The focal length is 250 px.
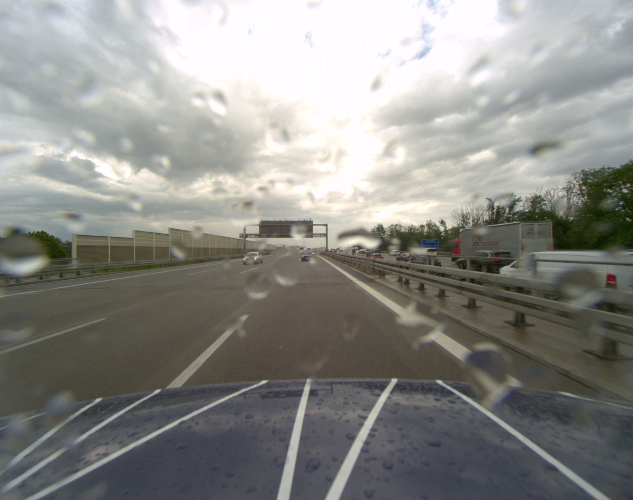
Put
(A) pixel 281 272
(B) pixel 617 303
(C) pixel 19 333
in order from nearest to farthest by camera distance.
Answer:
(C) pixel 19 333 < (B) pixel 617 303 < (A) pixel 281 272

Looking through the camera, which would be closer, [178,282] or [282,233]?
[178,282]

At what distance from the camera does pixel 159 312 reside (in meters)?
7.11

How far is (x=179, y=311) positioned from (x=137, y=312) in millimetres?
1312

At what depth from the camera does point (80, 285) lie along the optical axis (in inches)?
554

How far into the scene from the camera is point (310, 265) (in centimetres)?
2491

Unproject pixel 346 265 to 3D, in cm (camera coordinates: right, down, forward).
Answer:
(257, 135, 2191)

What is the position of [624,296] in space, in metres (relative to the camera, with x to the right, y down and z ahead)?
(9.49, 1.44, 8.05)

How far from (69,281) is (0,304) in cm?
975

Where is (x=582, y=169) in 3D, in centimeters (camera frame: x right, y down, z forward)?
(6067, -1833, 5970)

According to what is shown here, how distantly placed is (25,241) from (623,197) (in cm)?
10430

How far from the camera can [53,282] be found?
16.2m

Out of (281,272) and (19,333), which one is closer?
(19,333)

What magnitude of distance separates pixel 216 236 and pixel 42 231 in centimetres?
3344

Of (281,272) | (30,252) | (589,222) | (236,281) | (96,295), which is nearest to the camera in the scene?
(96,295)

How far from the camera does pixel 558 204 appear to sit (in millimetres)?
73169

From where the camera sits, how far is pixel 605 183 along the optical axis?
4539 centimetres

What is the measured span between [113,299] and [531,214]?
77.5m

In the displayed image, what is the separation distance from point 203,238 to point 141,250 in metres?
19.4

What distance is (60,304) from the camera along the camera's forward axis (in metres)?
8.64

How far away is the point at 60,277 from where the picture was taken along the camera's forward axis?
1755 centimetres

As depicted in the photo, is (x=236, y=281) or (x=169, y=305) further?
(x=236, y=281)

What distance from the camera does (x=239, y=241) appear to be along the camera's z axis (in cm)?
7870
